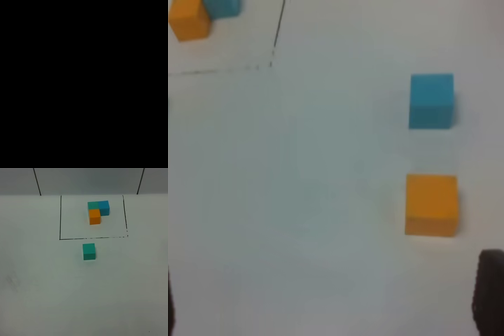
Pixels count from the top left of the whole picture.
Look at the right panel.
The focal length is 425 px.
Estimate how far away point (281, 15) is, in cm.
57.0
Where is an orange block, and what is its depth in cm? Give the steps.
Position in the image: (431, 204)
Edge pixels: (431, 236), (433, 175)
Apparent size = √((433 - 431)² + (236 - 175)²) = 61 px
True size ≈ 5.1 cm
Depth = focal length · true size / apparent size = 425 · 5.1 / 61 = 35.5 cm
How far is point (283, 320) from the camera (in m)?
0.345
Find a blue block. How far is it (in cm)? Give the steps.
Position in the image: (431, 101)
Edge pixels: (431, 128), (433, 74)
Apparent size = √((433 - 431)² + (128 - 74)²) = 54 px
True size ≈ 5.2 cm
Depth = focal length · true size / apparent size = 425 · 5.2 / 54 = 40.9 cm
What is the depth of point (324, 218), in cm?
39.0
